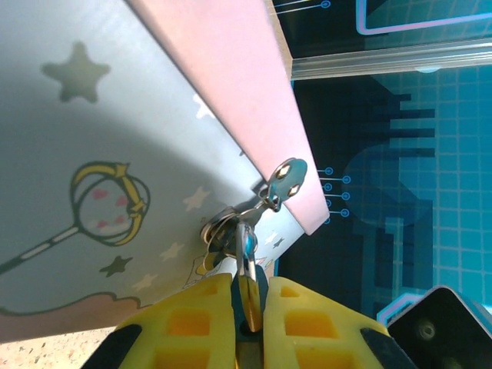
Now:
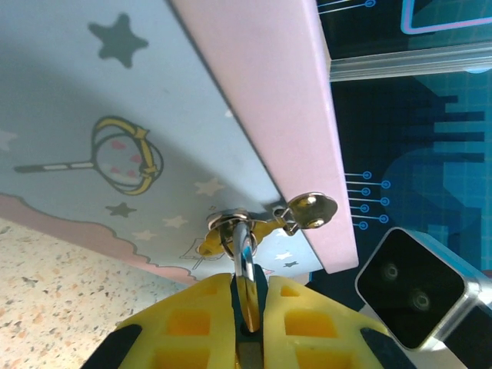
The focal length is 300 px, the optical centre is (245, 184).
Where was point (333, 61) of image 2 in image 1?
[294, 59]
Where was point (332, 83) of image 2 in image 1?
[295, 81]
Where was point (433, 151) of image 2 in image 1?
[389, 146]
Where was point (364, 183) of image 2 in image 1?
[326, 179]
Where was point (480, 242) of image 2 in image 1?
[431, 232]
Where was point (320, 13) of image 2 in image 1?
[278, 13]
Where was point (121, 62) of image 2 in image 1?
moved
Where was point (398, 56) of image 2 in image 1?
[356, 56]
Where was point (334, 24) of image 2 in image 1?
[293, 24]
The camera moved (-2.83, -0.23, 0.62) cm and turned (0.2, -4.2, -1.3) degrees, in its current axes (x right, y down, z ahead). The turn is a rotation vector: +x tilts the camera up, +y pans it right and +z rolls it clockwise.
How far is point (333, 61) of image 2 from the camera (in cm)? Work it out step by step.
In image 1: (294, 59)
Lens distortion: small
Without the rotation = (294, 59) rotated by (-0.2, 4.2, 1.3) degrees = (320, 60)
Parallax in x = 320 − 333 = -13 px
Pixels from centre = 320 − 245 = 75 px
Depth = (focal length × move right − pixels from centre × move ahead) / parallax = (300 × (-2.83) − 75 × 0.62) / (-13) = (-849 − 46.5) / (-13) = -895.5 / (-13) = 68.9 cm
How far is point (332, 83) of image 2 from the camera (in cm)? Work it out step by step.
In image 1: (295, 81)
Lens distortion: small
Without the rotation = (295, 81) rotated by (-0.2, 4.2, 1.3) degrees = (320, 82)
Parallax in x = 320 − 332 = -12 px
Pixels from centre = 320 − 245 = 75 px
Depth = (focal length × move right − pixels from centre × move ahead) / parallax = (300 × (-2.83) − 75 × 0.62) / (-12) = (-849 − 46.5) / (-12) = -895.5 / (-12) = 74.6 cm
